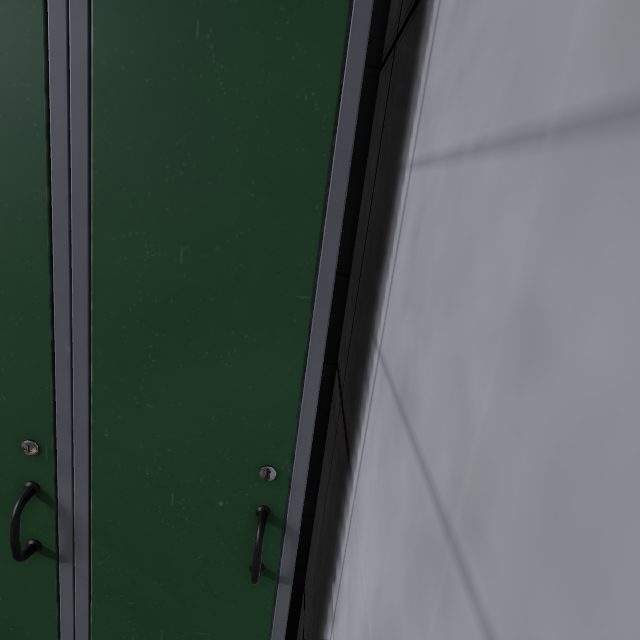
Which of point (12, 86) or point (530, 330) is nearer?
point (530, 330)

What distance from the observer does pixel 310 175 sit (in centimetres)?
51.6

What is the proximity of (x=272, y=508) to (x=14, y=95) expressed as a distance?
560 mm

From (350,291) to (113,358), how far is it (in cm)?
50.9

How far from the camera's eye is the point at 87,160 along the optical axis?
0.509 meters

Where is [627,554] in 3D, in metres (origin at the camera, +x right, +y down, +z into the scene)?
(0.083, 0.063, 0.129)

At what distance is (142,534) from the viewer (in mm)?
636

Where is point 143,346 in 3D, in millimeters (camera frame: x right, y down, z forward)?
(-210, 32, 566)

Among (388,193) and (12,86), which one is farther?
(388,193)

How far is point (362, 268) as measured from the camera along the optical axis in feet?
2.642

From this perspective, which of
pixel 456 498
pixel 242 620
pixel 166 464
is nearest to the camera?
pixel 456 498

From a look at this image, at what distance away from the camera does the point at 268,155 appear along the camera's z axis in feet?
1.672

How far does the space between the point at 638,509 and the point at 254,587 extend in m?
0.648

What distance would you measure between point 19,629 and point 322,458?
63.1 centimetres

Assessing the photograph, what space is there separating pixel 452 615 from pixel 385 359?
0.283 m

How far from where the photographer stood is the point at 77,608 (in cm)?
66.8

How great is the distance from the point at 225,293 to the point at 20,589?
1.699 ft

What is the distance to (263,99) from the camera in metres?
0.495

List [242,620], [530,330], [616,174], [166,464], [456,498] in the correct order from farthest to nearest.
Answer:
[242,620]
[166,464]
[456,498]
[530,330]
[616,174]

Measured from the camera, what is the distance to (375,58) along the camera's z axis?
0.895m

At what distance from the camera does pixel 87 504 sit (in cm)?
62.3

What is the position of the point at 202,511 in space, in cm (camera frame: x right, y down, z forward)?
(-15.5, 25.3, 62.8)

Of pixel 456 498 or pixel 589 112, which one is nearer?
pixel 589 112
